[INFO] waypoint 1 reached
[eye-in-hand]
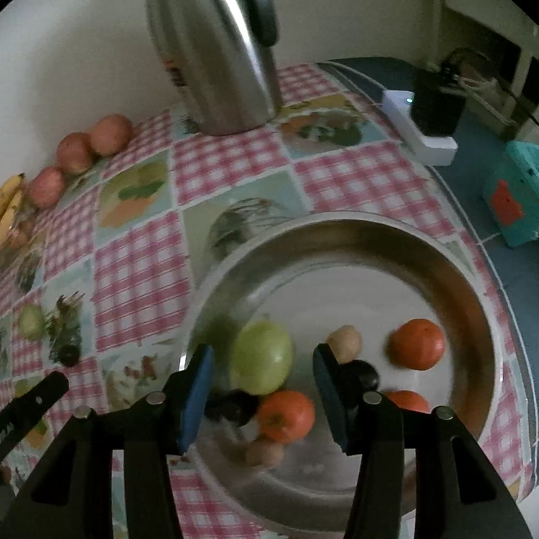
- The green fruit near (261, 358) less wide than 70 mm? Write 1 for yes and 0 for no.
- 1
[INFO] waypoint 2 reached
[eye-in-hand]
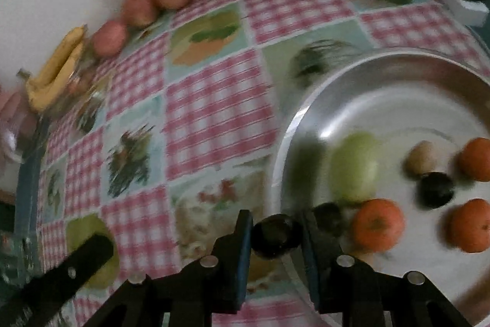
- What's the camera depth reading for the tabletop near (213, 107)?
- about 234 mm
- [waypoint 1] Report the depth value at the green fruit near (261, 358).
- about 152 mm
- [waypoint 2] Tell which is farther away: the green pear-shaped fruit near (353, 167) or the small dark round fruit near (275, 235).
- the green pear-shaped fruit
